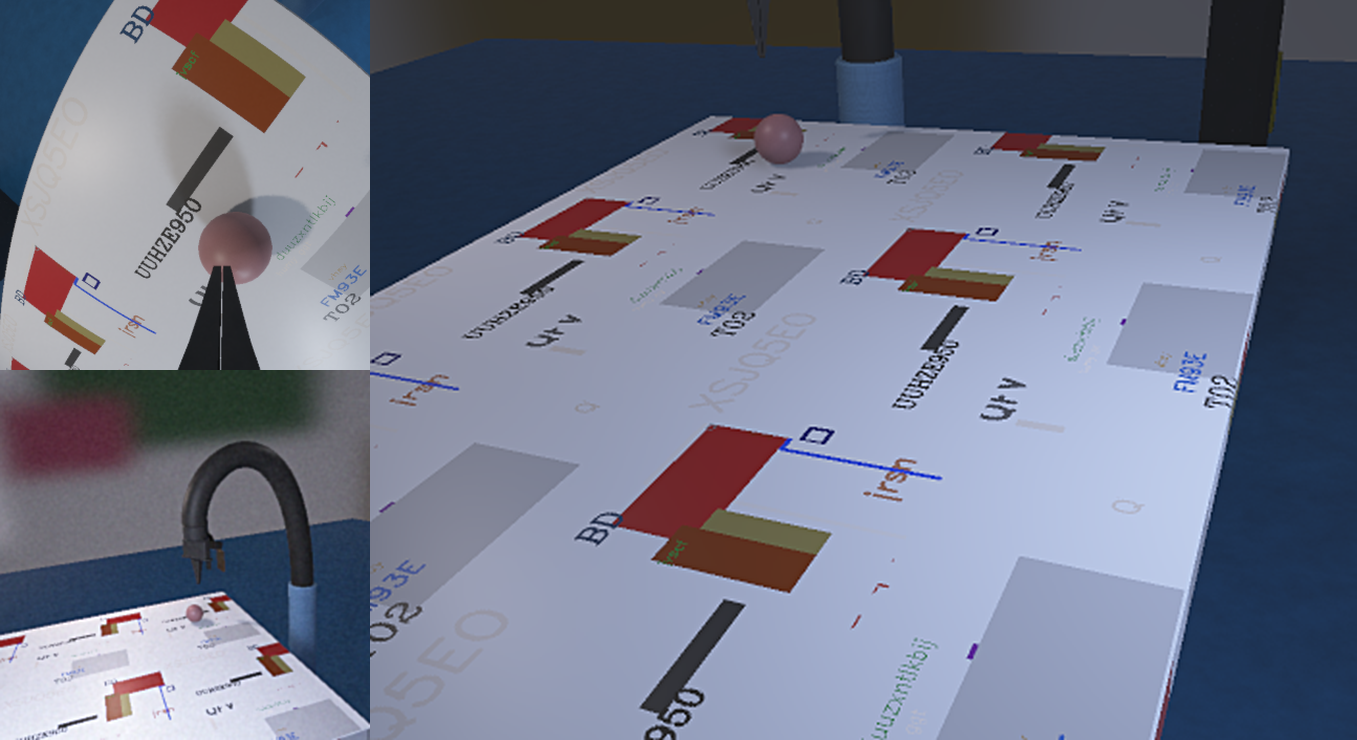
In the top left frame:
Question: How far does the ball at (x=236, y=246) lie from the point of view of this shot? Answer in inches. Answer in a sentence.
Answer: The ball at (x=236, y=246) appears at a camera distance of 6.4 inches.

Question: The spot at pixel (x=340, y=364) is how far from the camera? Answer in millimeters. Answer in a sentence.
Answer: From the lens, the spot at pixel (x=340, y=364) is about 252 millimeters away.

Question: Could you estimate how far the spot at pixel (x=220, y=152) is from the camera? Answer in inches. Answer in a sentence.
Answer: The spot at pixel (x=220, y=152) sits 7.5 inches from the camera.

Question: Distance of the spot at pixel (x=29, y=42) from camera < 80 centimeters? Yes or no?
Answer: No.

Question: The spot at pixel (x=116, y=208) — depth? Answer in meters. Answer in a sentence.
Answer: Measured from the camera, the spot at pixel (x=116, y=208) is 0.222 meters away.

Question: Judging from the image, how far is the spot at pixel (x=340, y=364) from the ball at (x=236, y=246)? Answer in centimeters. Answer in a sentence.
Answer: A string stretched from the spot at pixel (x=340, y=364) to the ball at (x=236, y=246) would measure 25.7 centimeters.

